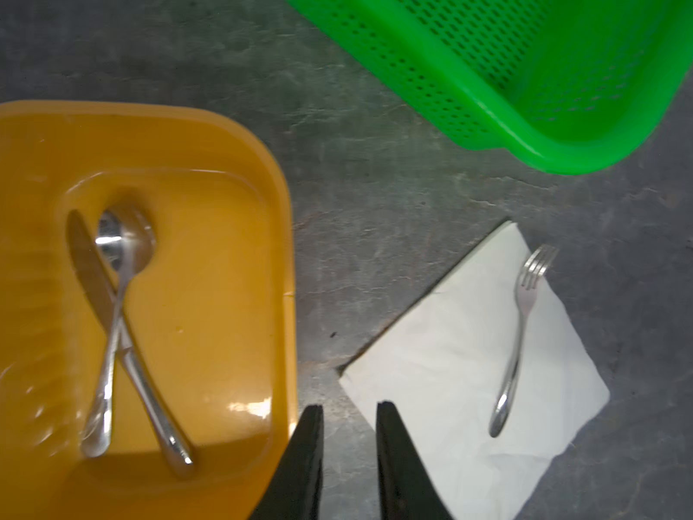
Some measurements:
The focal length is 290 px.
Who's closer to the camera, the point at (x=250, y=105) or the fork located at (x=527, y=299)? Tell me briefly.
The point at (x=250, y=105) is in front.

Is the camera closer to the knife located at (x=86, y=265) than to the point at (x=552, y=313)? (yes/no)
yes

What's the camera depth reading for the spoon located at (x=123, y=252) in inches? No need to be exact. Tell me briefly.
Estimated at 7 inches.

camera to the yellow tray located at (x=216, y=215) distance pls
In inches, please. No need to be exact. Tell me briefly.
Around 8 inches.

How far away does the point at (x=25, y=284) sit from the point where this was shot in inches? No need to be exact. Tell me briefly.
7 inches.

